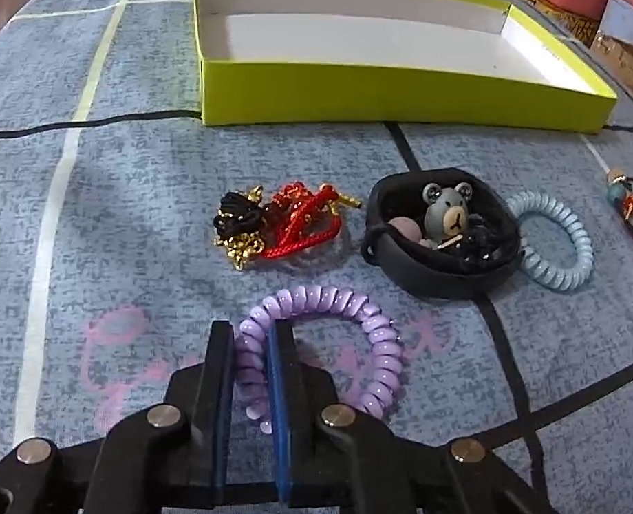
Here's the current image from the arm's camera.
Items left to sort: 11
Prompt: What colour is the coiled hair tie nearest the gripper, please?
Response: The coiled hair tie nearest the gripper is purple.

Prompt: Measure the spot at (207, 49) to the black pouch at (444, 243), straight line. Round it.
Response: 7 inches

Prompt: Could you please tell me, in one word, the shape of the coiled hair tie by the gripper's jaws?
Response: Round.

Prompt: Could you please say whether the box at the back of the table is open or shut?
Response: The box at the back is open at the top.

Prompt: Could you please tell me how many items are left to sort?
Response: There are 11 items left to sort.

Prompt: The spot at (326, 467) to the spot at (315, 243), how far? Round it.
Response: 3 inches

